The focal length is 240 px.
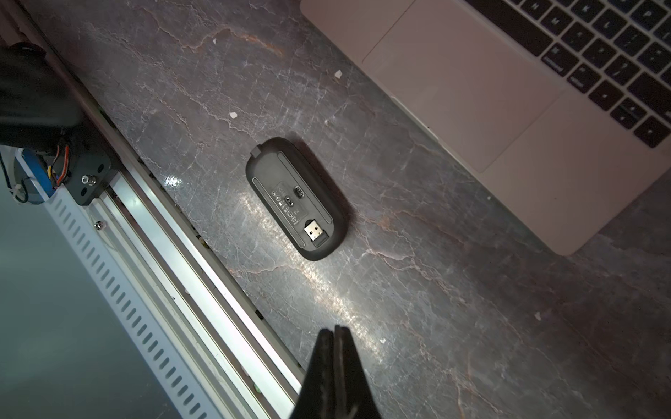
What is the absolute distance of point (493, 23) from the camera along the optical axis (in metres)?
0.193

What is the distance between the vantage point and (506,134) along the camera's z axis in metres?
0.191

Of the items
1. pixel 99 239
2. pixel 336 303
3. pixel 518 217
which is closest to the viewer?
pixel 518 217

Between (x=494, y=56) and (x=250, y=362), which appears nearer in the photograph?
(x=494, y=56)

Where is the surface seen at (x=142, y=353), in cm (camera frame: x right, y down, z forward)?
(-21.6, 15.0, 26.6)

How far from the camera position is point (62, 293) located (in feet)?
0.948

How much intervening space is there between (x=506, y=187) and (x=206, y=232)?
0.928 ft

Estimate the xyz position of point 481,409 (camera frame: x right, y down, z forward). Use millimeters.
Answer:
(122, 155, 203)

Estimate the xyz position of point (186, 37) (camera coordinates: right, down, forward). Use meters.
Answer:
(-0.166, -0.179, 0.260)

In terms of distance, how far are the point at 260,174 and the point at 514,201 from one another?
0.692ft

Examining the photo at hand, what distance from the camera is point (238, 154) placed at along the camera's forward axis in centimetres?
24.7

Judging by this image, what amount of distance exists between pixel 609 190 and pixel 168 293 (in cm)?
40.8

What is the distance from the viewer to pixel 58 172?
27.4 centimetres

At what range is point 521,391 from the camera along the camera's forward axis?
0.197 metres

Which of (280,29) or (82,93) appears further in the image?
(82,93)

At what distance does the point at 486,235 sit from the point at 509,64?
0.129m

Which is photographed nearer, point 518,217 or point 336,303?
point 518,217

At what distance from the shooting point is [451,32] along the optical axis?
0.199 metres

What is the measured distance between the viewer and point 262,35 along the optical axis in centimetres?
24.2

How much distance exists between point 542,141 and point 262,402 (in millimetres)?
332

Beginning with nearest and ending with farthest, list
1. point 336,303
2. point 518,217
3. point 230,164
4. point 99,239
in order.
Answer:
point 518,217
point 336,303
point 230,164
point 99,239

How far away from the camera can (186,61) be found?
0.853 feet

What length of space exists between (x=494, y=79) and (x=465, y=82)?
0.021 meters
